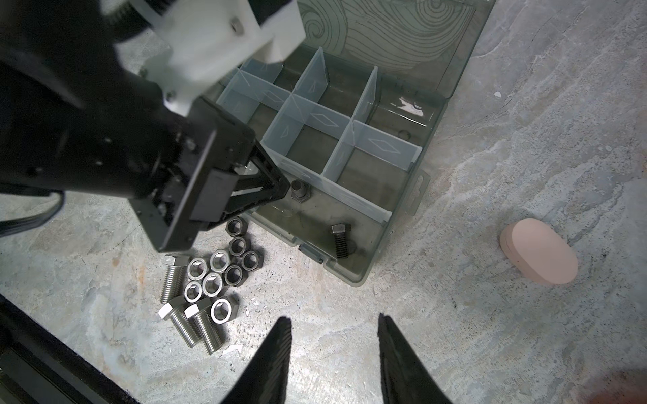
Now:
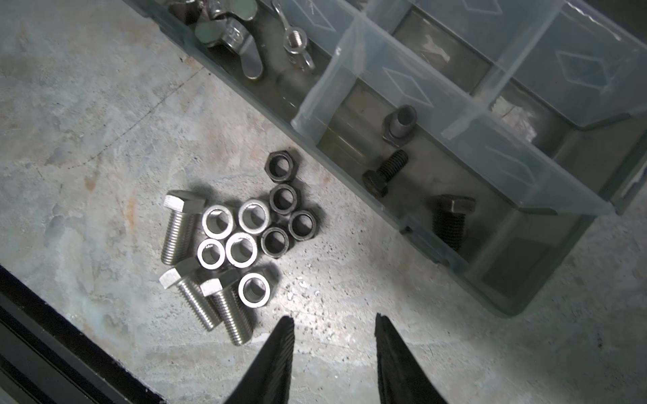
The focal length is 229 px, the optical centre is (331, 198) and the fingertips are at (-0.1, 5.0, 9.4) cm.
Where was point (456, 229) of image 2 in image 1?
[340, 243]
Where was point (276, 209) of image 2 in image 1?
[233, 253]
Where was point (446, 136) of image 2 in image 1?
[328, 192]
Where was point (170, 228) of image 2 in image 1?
[166, 278]
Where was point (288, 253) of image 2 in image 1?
[245, 282]
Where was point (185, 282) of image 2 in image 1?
[175, 313]
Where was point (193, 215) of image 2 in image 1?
[182, 267]
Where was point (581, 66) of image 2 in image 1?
[381, 144]
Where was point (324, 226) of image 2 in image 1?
[266, 260]
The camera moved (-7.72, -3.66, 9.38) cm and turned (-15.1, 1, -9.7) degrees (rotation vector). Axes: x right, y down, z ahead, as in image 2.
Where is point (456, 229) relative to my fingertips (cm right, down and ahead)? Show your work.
Same point in image 1: (340, 243)
Lens distortion: small
With the camera's turn undone = (340, 243) rotated by (15.1, -1, 9.7) degrees = (333, 183)
Parallax in x = 333 − 456 = -123 px
Pixels from centre = 333 − 331 = 2 px
Depth = (focal length × move right − pixels from centre × move ahead) ÷ parallax = (229 × (-7.72) − 2 × 9.38) ÷ (-123) = (-1767.88 − 18.76) ÷ (-123) = -1786.64 ÷ (-123) = 14.5 cm
Right of the camera = (x − centre x) × depth ÷ focal length = (456 − 331) × 14.5 ÷ 229 = 7.9 cm
Down from the camera = (y − centre y) × depth ÷ focal length = (229 − 198) × 14.5 ÷ 229 = 2.0 cm
Offset = (right, down, depth) − fingertips = (7.9, 2.0, 14.5) − (-0.1, 5.0, 9.4) = (8.0, -3.0, 5.1) cm
If I closed now, would that point be between the fingertips? no
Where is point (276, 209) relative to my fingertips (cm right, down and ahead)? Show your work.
Same point in image 1: (233, 253)
Lens distortion: small
With the camera's turn undone = (233, 253) rotated by (15.1, -1, 9.7) degrees = (227, 175)
Parallax in x = 227 − 276 = -49 px
Pixels from centre = 227 − 331 = -104 px
Depth = (focal length × move right − pixels from centre × move ahead) ÷ parallax = (229 × (-7.72) − (-104) × 9.38) ÷ (-49) = (-1767.88 − (-975.52)) ÷ (-49) = -792.36 ÷ (-49) = 16.2 cm
Right of the camera = (x − centre x) × depth ÷ focal length = (276 − 331) × 16.2 ÷ 229 = -3.9 cm
Down from the camera = (y − centre y) × depth ÷ focal length = (209 − 198) × 16.2 ÷ 229 = 0.8 cm
Offset = (right, down, depth) − fingertips = (-3.9, 0.8, 16.2) − (-0.1, 5.0, 9.4) = (-3.8, -4.2, 6.8) cm
If I closed now, would that point be between the fingertips? no
